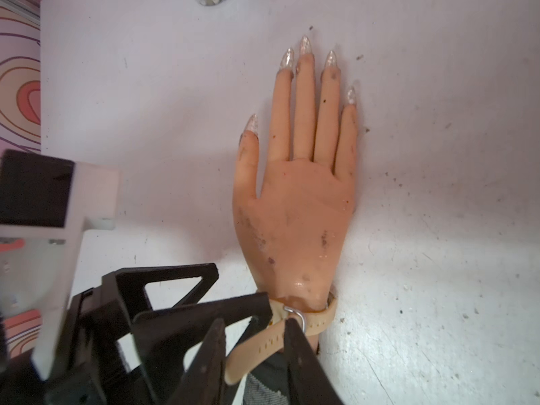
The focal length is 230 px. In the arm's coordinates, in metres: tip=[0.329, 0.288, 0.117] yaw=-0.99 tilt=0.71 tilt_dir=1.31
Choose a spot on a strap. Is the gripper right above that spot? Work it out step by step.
Strap: pixel (252, 352)
Going straight down, the gripper lands at: (309, 287)
Gap right in the picture ≈ -0.015 m
Gap up in the picture ≈ -0.021 m
Picture right, in the arm's axes = (cos(yaw), sin(yaw)) = (cos(-0.99), sin(-0.99)) = (0.549, -0.836)
Picture up, in the arm's axes = (-sin(yaw), cos(yaw)) = (0.836, 0.549)
Move = gap right × picture right + gap up × picture up = -0.015 × (0.549, -0.836) + (-0.021) × (0.836, 0.549) = (-0.026, 0.001) m
New position = tip + move = (0.329, 0.288) + (-0.026, 0.001) = (0.303, 0.289) m
Distance to move = √((-0.026)² + 0.001²) = 0.026 m
Lined up (within 0.02 m)? 0.026 ≥ 0.02, so no
